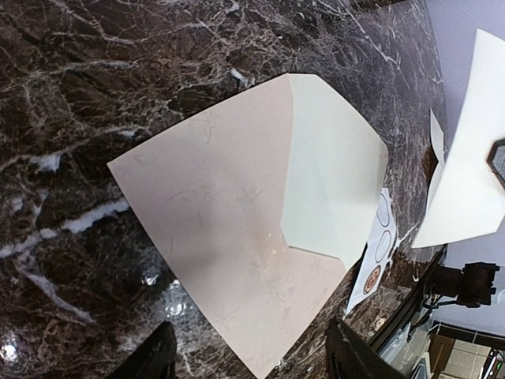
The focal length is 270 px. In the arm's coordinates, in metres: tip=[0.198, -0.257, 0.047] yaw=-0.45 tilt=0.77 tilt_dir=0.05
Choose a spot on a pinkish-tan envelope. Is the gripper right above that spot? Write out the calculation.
Pinkish-tan envelope: pixel (206, 185)
Going straight down, the gripper lands at: (201, 301)
Gap right in the image ≈ 0.006 m
Gap up in the image ≈ 0.054 m
Image right, in the arm's axes = (cos(yaw), sin(yaw)) = (cos(-0.45), sin(-0.45)) = (0.900, -0.435)
Image up, in the arm's axes = (-sin(yaw), cos(yaw)) = (0.435, 0.900)
Move = gap right * image right + gap up * image up = 0.006 * (0.900, -0.435) + 0.054 * (0.435, 0.900) = (0.029, 0.046) m
New position = tip + move = (0.198, -0.257) + (0.029, 0.046) = (0.227, -0.211) m
Length of the move = sqrt(0.029^2 + 0.046^2) = 0.054 m
Lined up (within 0.02 m)? 0.054 >= 0.02, so no
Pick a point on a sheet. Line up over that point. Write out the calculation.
Sheet: pixel (467, 207)
Going straight down, the gripper lands at: (201, 301)
Gap right in the image ≈ 0.147 m
Gap up in the image ≈ 0.036 m
Image right, in the arm's axes = (cos(yaw), sin(yaw)) = (cos(-0.45), sin(-0.45)) = (0.900, -0.435)
Image up, in the arm's axes = (-sin(yaw), cos(yaw)) = (0.435, 0.900)
Move = gap right * image right + gap up * image up = 0.147 * (0.900, -0.435) + 0.036 * (0.435, 0.900) = (0.148, -0.032) m
New position = tip + move = (0.198, -0.257) + (0.148, -0.032) = (0.346, -0.289) m
Length of the move = sqrt(0.148^2 + (-0.032)^2) = 0.151 m
Lined up already (within 0.02 m)? 0.151 >= 0.02, so no
